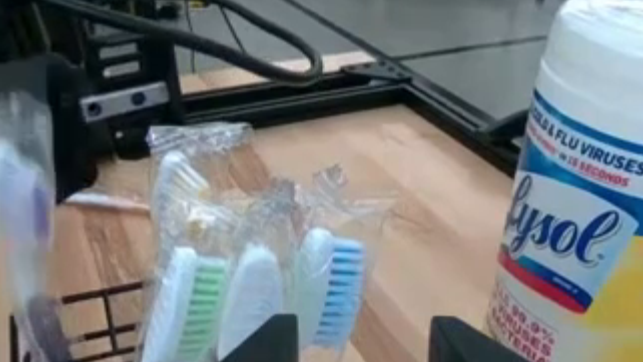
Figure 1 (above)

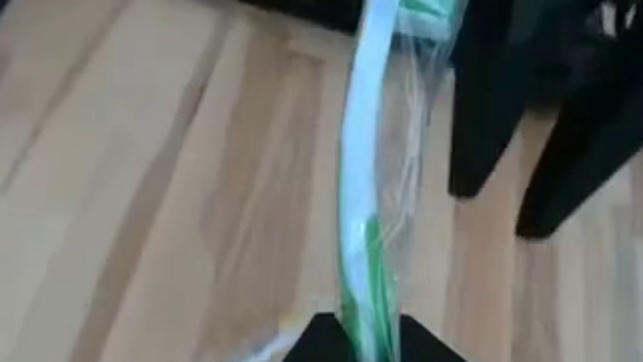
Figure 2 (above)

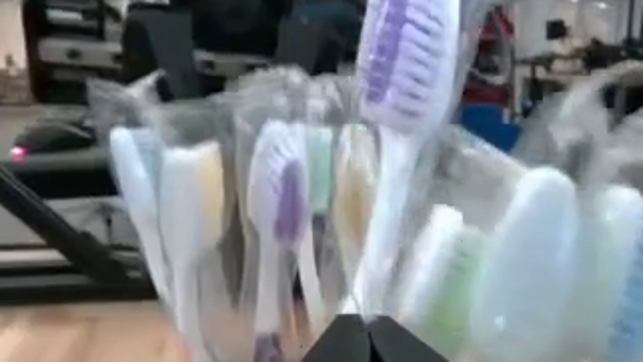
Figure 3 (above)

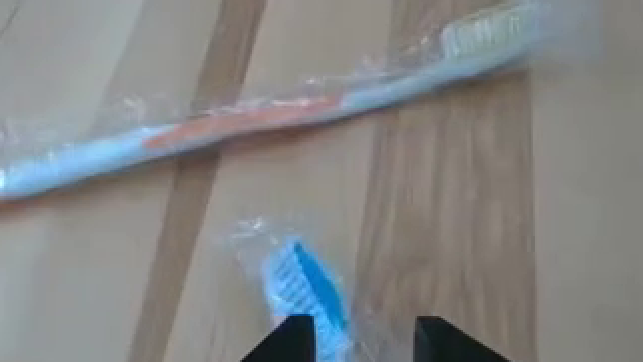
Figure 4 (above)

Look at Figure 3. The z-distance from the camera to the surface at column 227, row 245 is 0.159 m.
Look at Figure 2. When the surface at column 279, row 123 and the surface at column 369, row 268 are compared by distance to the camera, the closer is the surface at column 369, row 268.
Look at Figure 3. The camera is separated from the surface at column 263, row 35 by 0.310 m.
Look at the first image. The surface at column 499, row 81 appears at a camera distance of 3.292 m.
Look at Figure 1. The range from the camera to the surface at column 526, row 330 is 0.290 m.
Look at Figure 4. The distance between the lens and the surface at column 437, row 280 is 0.167 m.
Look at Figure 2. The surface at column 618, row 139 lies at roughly 0.164 m from the camera.
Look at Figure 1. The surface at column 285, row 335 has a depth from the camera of 0.095 m.
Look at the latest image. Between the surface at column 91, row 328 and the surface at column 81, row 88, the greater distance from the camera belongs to the surface at column 81, row 88.
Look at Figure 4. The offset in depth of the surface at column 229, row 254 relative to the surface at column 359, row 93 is -0.031 m.
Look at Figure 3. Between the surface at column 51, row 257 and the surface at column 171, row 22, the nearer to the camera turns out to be the surface at column 171, row 22.
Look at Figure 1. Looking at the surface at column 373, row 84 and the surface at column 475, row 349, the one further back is the surface at column 373, row 84.
